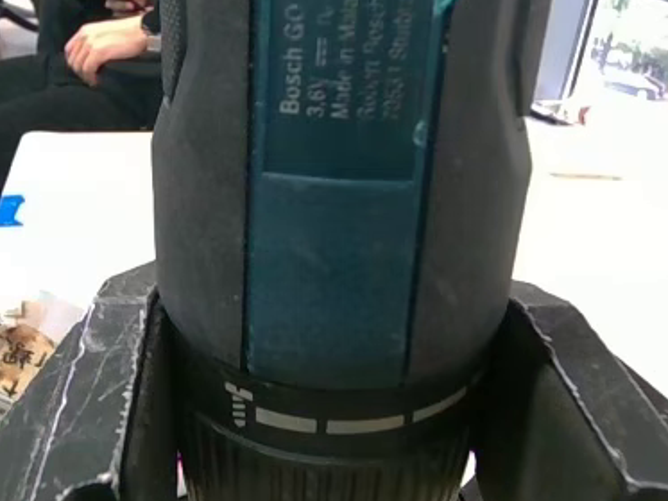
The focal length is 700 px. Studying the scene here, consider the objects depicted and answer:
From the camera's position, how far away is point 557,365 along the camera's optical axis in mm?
69

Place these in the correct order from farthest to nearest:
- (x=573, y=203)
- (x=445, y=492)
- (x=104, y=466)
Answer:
(x=573, y=203), (x=445, y=492), (x=104, y=466)

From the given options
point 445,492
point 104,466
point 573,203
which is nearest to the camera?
point 104,466

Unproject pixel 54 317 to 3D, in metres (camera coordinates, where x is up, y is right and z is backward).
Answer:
(-0.024, -0.101, -0.246)

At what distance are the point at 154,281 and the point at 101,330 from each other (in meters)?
0.011

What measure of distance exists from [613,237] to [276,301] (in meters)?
0.460

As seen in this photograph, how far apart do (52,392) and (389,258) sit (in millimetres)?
33

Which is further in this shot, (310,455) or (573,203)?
(573,203)

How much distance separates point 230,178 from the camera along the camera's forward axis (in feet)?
0.201

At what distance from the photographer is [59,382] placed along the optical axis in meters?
0.064

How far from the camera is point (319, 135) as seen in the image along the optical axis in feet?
0.191

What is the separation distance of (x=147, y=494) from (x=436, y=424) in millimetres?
30

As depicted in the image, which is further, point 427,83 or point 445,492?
point 445,492

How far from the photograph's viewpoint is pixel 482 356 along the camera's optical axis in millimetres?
76

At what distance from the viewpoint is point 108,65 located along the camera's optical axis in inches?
41.49

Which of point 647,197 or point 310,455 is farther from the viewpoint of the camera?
point 647,197

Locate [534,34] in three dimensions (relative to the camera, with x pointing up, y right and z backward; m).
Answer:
(0.019, 0.018, -0.062)

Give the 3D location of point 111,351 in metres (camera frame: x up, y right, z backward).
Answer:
(-0.010, -0.022, -0.067)

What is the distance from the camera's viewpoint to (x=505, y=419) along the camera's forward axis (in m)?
0.080

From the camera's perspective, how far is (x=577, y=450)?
0.066m

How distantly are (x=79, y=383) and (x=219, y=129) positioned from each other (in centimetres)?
2.7

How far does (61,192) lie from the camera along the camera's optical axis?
48.3 centimetres
